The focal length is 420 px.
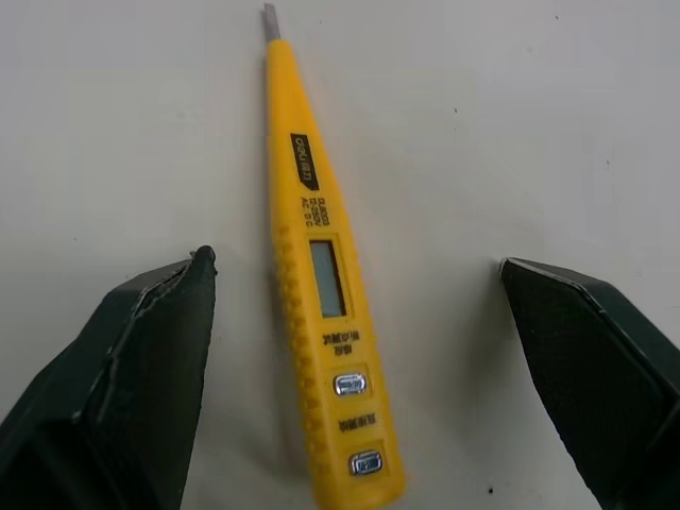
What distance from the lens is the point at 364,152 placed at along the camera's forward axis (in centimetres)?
11.0

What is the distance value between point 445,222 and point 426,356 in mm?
34

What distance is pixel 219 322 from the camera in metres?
0.10

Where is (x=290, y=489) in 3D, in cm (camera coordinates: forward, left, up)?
(8.8, 1.1, -5.0)

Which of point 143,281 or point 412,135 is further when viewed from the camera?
point 412,135

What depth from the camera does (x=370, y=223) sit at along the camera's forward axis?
106 mm

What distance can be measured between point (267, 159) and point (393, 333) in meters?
0.05

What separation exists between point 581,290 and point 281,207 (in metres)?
0.06

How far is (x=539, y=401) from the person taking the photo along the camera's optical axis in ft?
0.31

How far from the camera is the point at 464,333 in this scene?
0.10 m

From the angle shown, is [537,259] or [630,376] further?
[537,259]

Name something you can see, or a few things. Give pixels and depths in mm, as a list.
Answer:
- yellow tester pen (324, 309): 88 mm

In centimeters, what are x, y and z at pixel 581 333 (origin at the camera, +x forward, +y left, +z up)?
(7.0, -4.1, -1.4)

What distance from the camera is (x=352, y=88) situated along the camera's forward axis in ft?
0.37

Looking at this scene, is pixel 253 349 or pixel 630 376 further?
pixel 253 349

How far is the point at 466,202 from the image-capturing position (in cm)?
11.0

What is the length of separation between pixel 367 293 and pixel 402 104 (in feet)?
0.17

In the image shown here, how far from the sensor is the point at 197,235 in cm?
10.2
